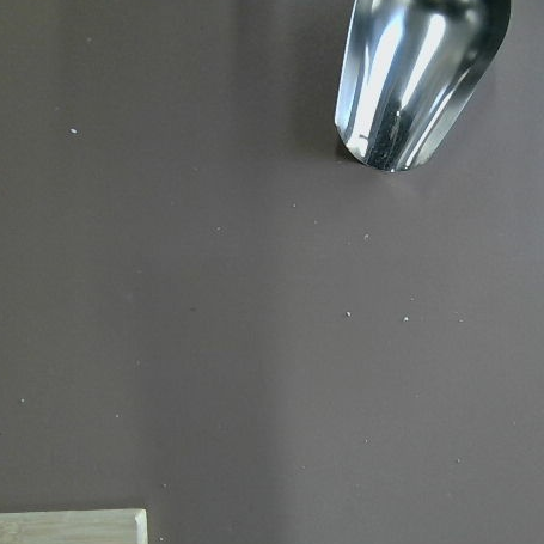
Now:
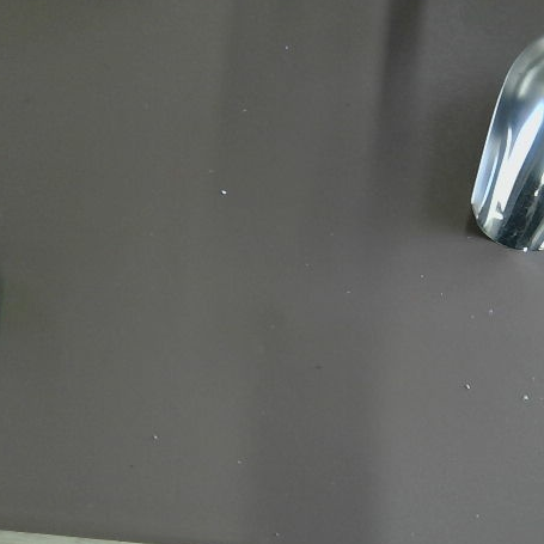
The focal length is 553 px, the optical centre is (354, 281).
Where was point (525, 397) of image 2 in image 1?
[405, 318]
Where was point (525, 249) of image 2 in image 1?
[392, 170]
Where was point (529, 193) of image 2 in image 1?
[393, 112]
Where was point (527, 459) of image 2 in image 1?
[412, 380]
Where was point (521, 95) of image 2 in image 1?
[375, 8]
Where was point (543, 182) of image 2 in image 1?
[405, 100]
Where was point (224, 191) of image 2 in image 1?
[74, 130]
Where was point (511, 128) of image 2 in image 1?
[367, 46]
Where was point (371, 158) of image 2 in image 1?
[231, 84]
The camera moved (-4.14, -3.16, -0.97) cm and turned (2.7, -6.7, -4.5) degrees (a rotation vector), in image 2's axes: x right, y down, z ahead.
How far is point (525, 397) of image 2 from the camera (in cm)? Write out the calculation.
In image 1: (405, 318)
Lens distortion: small
Without the rotation = (405, 318) rotated by (-2.7, 6.7, 4.5) degrees = (467, 352)
Shift in x = 467 − 525 = -58 px
Pixels from centre = 467 − 354 = 113 px
Depth = (focal length × move right − pixels from centre × move ahead) / shift = (553 × (-4.14) − 113 × (-0.97)) / (-58) = (-2289.42 − (-109.61)) / (-58) = -2179.81 / (-58) = 37.6 cm
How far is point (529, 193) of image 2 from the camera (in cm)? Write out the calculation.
In image 1: (393, 112)
Lens distortion: small
Without the rotation = (393, 112) rotated by (-2.7, 6.7, 4.5) degrees = (470, 144)
Shift in x = 470 − 529 = -59 px
Pixels from centre = 470 − 354 = 116 px
Depth = (focal length × move right − pixels from centre × move ahead) / shift = (553 × (-4.14) − 116 × (-0.97)) / (-59) = (-2289.42 − (-112.52)) / (-59) = -2176.9 / (-59) = 36.9 cm
